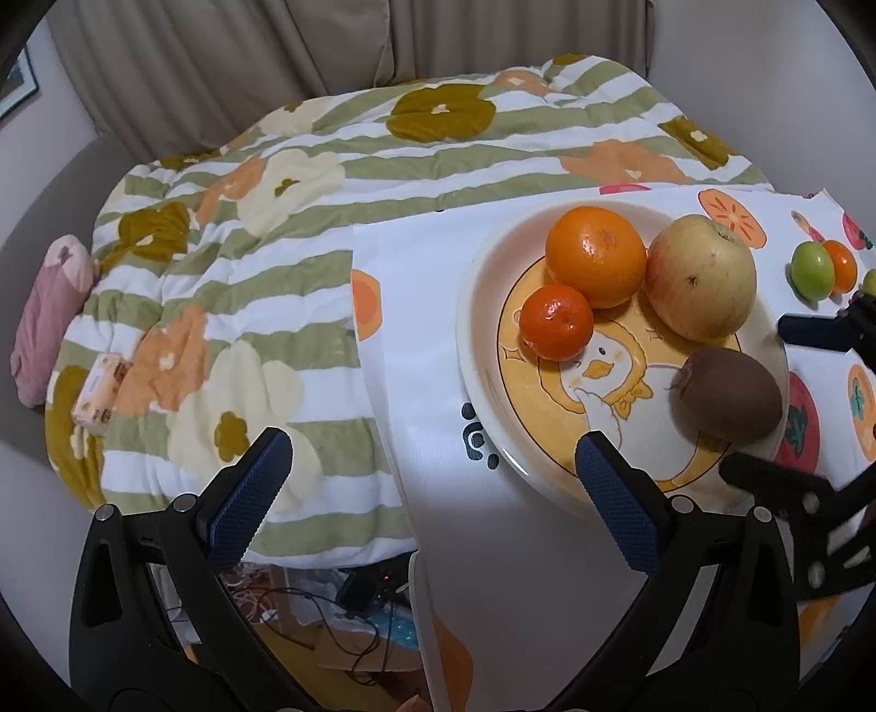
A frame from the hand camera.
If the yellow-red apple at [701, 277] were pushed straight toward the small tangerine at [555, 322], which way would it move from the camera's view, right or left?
left

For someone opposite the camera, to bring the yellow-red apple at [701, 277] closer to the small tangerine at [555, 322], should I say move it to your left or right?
right

